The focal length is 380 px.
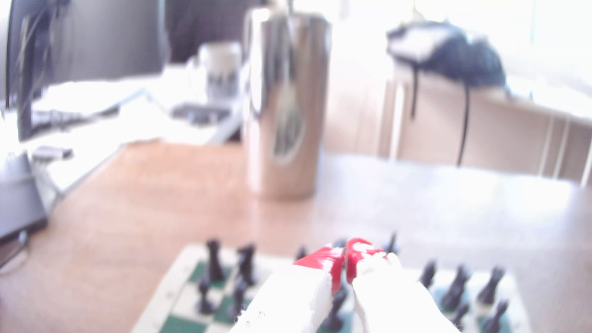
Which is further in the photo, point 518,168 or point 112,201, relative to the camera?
point 518,168

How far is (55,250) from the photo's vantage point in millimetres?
298

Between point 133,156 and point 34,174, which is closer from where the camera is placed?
point 34,174

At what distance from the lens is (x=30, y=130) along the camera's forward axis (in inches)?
22.21

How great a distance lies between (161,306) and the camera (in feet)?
0.864

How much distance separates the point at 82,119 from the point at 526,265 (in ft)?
2.664

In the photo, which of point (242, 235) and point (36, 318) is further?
point (242, 235)

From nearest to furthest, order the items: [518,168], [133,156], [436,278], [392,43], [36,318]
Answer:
[36,318] → [436,278] → [133,156] → [392,43] → [518,168]

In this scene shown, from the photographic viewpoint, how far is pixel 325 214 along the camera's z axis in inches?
16.08

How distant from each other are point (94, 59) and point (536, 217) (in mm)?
780

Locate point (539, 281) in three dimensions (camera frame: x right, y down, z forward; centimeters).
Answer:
(23.1, 11.0, 30.4)

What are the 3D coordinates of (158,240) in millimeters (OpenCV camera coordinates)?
(-149, 65, 342)

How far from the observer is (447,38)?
3.209 ft

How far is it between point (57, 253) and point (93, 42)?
45.8cm

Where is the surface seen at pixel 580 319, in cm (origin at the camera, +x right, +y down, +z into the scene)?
(26.1, 14.1, 24.3)

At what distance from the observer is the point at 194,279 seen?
0.976 feet

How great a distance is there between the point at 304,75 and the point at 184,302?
248mm

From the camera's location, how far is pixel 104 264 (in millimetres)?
296

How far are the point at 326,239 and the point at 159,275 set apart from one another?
0.164 m

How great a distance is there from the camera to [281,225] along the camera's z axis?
15.14 inches

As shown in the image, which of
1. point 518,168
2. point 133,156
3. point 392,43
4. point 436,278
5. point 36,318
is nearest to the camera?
point 36,318

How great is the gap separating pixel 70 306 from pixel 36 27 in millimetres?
571

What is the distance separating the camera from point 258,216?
15.55 inches
